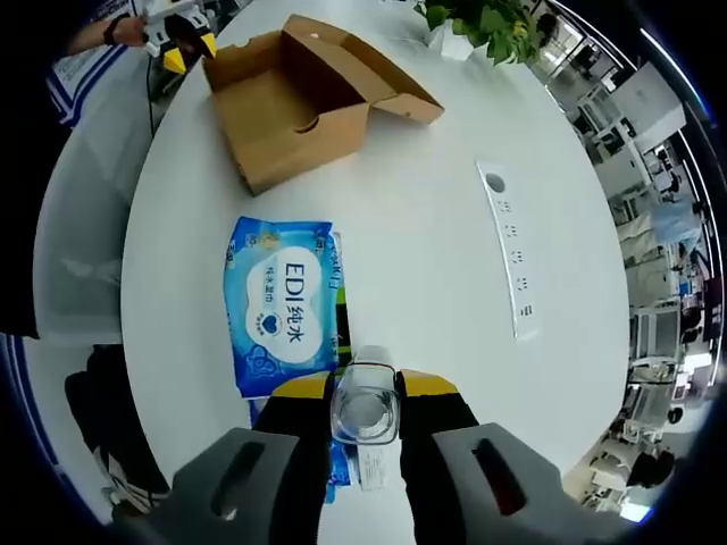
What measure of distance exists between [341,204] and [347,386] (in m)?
0.23

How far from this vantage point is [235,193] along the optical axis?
26.6cm

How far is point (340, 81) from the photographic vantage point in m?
0.24

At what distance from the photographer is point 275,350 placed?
0.658 feet

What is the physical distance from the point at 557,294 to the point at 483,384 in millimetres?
215

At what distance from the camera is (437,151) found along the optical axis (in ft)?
1.08

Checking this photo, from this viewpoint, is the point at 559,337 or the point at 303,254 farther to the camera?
the point at 559,337

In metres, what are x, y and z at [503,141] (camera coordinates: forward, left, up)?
(0.371, -0.278, 0.254)

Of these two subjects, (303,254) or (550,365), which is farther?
(550,365)

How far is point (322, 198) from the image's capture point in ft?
0.93

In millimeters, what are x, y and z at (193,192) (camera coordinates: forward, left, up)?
(256, 234, 104)

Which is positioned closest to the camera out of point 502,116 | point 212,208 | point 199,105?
point 212,208

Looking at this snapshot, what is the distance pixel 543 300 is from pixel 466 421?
1.167 feet

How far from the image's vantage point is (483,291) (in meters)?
0.29

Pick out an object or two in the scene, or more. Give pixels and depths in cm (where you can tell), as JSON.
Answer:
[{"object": "clear bottle", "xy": [364, 416]}, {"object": "blue wipes pack", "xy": [282, 301], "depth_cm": 21.2}]

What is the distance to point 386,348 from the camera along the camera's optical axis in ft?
0.85

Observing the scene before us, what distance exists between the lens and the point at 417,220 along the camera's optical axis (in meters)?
0.30

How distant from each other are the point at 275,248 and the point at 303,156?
0.12 m
